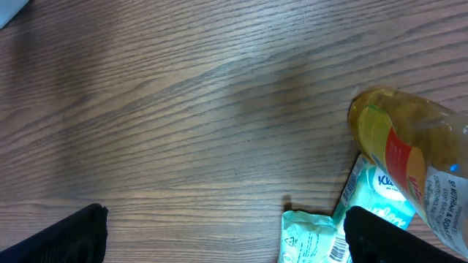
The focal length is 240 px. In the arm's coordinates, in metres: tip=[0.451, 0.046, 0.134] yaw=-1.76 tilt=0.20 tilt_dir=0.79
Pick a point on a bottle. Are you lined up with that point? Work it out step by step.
Bottle: at (410, 136)
Where the gripper would land: (257, 123)
Offset right in the image ≈ 0.081 m
Offset up in the image ≈ 0.026 m, after correcting for the viewing angle (in raw pixels, the point is below the landing spot)
Image right, in the arm's axes = (cos(yaw), sin(yaw)) = (cos(-1.76), sin(-1.76)) = (-0.188, -0.982)
Image up, in the arm's axes = (-sin(yaw), cos(yaw)) = (0.982, -0.188)
Move = offset right · image right + offset up · image up = 0.081 · (-0.188, -0.982) + 0.026 · (0.982, -0.188) = (0.010, -0.084) m
New position = tip + move = (0.451, 0.046) + (0.010, -0.084) = (0.461, -0.038) m
Distance to move = √(0.010² + (-0.084)²) = 0.085 m
Lined up (within 0.02 m)? 0.085 ≥ 0.02, so no
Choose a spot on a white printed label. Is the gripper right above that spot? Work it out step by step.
White printed label: at (446, 198)
Where the gripper would land: (257, 123)
Offset right in the image ≈ 0.080 m
Offset up in the image ≈ 0.011 m, after correcting for the viewing angle (in raw pixels, the point is below the landing spot)
Image right, in the arm's axes = (cos(yaw), sin(yaw)) = (cos(-1.76), sin(-1.76)) = (-0.188, -0.982)
Image up, in the arm's axes = (-sin(yaw), cos(yaw)) = (0.982, -0.188)
Move = offset right · image right + offset up · image up = 0.080 · (-0.188, -0.982) + 0.011 · (0.982, -0.188) = (-0.004, -0.081) m
New position = tip + move = (0.451, 0.046) + (-0.004, -0.081) = (0.447, -0.035) m
Distance to move = √((-0.004)² + (-0.081)²) = 0.081 m
Lined up (within 0.02 m)? 0.081 ≥ 0.02, so no
